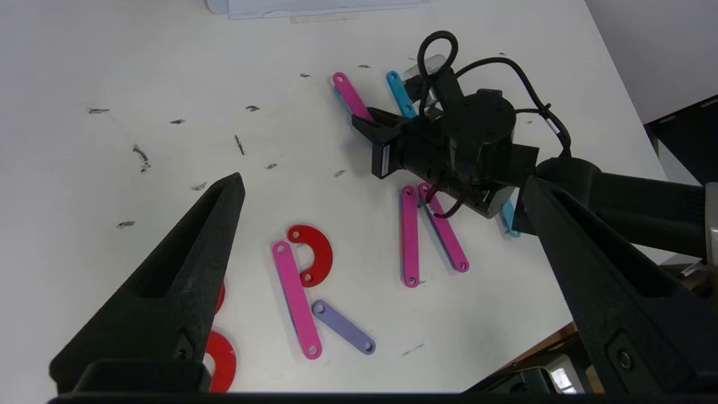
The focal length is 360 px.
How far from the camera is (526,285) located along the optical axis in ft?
1.701

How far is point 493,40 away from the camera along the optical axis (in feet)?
2.032

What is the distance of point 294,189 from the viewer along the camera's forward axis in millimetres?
432

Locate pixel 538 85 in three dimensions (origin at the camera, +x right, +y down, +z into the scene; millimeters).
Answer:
(322, -199, 631)

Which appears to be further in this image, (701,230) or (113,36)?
(113,36)

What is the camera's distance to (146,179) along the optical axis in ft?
1.241

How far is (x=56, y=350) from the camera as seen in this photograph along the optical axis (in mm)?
320

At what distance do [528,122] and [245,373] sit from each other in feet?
1.822

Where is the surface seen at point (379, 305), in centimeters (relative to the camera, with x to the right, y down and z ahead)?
(2.9, 12.8, 43.4)

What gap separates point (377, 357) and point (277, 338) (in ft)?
0.389

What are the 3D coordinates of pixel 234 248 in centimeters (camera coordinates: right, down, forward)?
(-13.2, 5.3, 39.2)

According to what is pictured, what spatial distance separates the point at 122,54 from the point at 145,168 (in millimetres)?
137

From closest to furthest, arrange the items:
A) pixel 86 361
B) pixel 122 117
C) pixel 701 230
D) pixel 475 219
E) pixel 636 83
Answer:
pixel 86 361
pixel 701 230
pixel 122 117
pixel 475 219
pixel 636 83

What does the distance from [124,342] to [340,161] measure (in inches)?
15.88

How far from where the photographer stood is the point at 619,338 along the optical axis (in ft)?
0.261

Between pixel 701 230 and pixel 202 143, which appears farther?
pixel 202 143

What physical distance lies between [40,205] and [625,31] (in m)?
1.020

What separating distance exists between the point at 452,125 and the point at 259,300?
0.266m

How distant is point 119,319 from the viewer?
7.0 cm

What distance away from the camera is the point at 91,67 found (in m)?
0.387

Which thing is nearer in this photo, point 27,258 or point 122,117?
point 27,258

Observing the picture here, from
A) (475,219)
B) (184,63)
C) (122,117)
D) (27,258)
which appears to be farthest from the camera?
(475,219)

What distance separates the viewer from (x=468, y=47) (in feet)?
1.945
